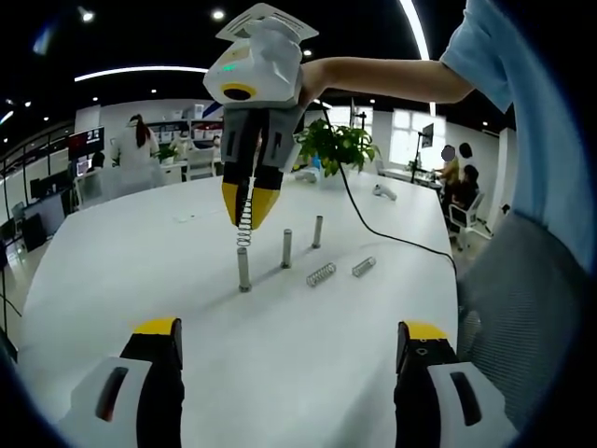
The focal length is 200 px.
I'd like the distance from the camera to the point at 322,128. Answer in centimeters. 79.5 cm
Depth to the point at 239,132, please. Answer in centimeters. 17.6 cm
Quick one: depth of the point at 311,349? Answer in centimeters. 16.4 cm
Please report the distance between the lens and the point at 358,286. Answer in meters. 0.256 m
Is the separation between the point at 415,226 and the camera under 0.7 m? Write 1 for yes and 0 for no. 1
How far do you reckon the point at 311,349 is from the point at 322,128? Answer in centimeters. 86.3 cm
